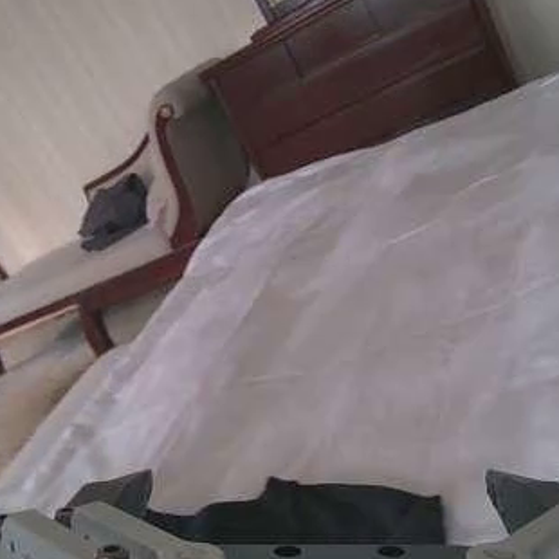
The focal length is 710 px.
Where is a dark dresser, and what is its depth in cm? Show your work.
Location: (394, 51)
Edge pixels: (228, 110), (486, 7)
Size in the image = sqrt((486 - 228)^2 + (110 - 7)^2) = 278 px
Real size ≈ 112.1 cm
Distance from the camera = focal length * real size / size in the image = 710 * 112.1 / 278 = 286.3 cm
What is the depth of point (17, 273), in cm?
417.4
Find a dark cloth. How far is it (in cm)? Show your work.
Location: (118, 210)
Edge pixels: (80, 231), (147, 193)
Size in the image = sqrt((147 - 80)^2 + (231 - 193)^2) = 77 px
Real size ≈ 39.6 cm
Distance from the camera = focal length * real size / size in the image = 710 * 39.6 / 77 = 365.1 cm
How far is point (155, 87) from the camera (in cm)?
362.2
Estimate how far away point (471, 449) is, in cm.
53.4
